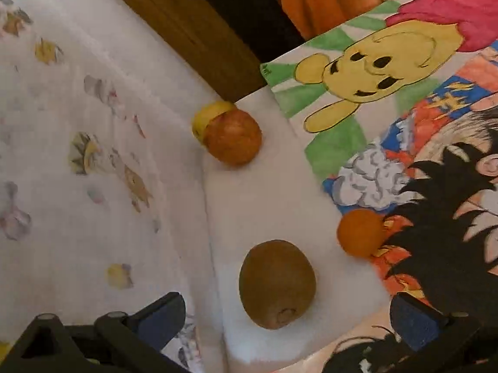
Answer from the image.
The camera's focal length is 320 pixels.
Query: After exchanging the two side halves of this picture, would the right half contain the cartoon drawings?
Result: No
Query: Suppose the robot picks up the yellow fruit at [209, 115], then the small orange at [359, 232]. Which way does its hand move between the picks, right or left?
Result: Right
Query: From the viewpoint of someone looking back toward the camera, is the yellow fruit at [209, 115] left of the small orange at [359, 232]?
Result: No
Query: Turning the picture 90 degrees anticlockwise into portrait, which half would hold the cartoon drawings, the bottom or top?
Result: Top
